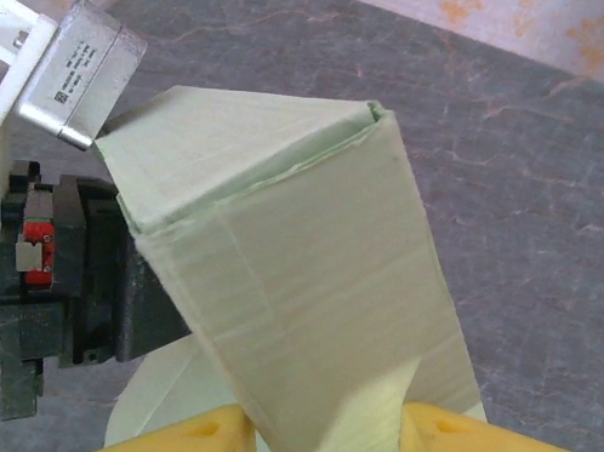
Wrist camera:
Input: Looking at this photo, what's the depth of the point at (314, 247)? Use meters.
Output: 0.076 meters
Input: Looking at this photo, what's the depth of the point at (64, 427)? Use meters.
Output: 0.329 meters
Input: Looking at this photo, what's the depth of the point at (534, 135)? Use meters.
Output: 0.399 meters
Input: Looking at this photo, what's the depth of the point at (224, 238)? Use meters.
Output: 0.071 meters
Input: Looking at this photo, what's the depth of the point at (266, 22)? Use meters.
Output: 0.563 meters
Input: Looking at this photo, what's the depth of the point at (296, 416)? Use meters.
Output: 0.084 meters
